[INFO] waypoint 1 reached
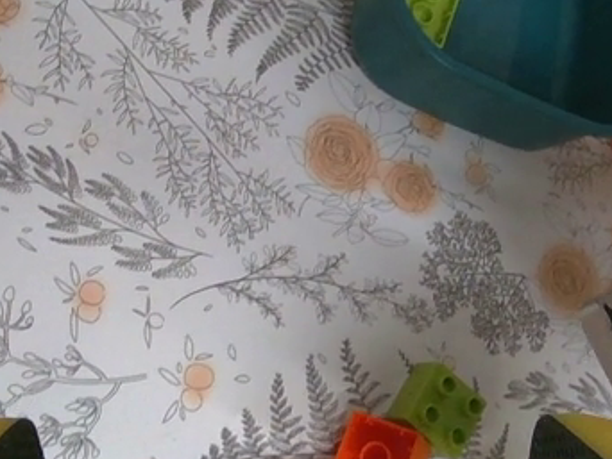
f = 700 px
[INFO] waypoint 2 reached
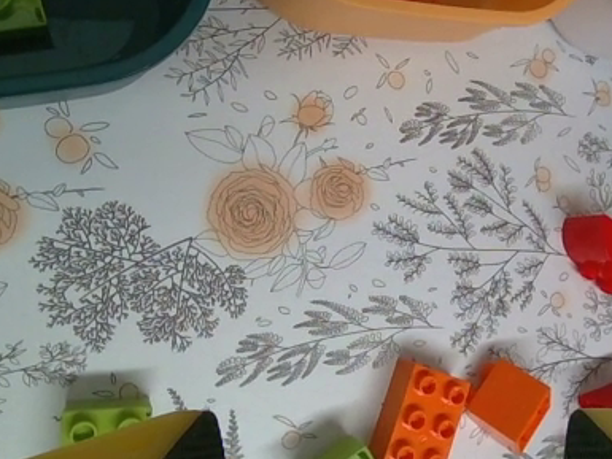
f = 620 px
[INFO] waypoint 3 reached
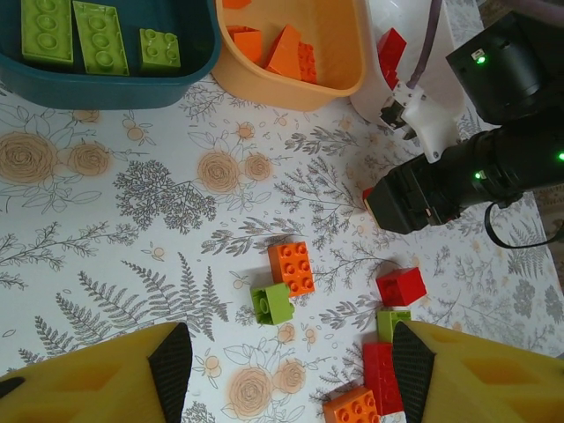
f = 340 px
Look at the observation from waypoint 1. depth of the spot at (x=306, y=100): 0.349 m.
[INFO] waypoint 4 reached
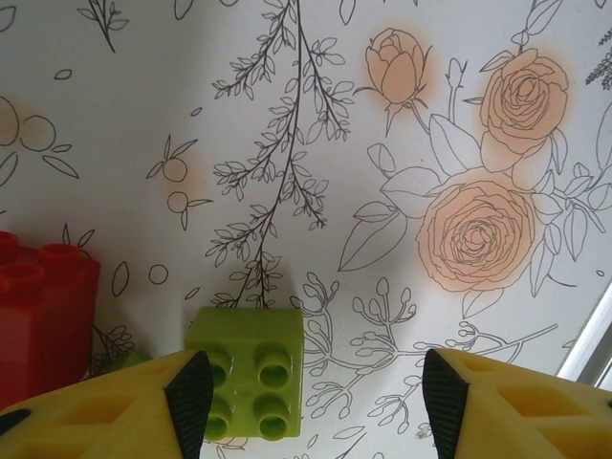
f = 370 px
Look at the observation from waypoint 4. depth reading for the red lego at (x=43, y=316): 0.083 m.
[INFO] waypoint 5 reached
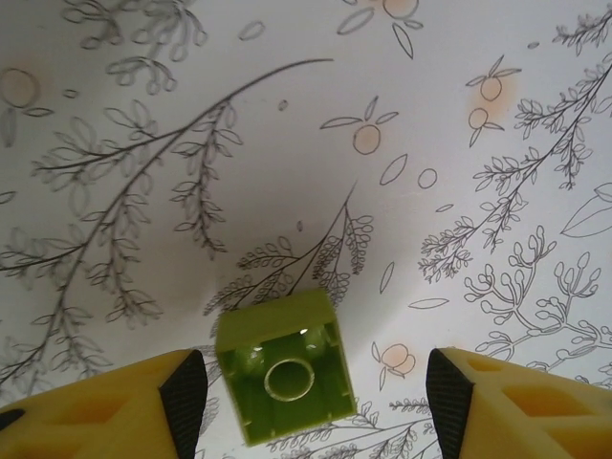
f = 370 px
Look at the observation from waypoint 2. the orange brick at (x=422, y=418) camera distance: 0.278 m.
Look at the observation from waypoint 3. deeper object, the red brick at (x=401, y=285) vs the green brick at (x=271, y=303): The red brick.
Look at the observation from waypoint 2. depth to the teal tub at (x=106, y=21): 0.266 m.
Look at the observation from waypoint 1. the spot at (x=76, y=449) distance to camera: 0.276 m.
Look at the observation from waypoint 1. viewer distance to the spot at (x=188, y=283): 0.307 m.
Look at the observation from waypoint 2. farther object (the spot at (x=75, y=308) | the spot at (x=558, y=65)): The spot at (x=558, y=65).
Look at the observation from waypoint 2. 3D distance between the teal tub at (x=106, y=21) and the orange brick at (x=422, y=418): 0.219 m.
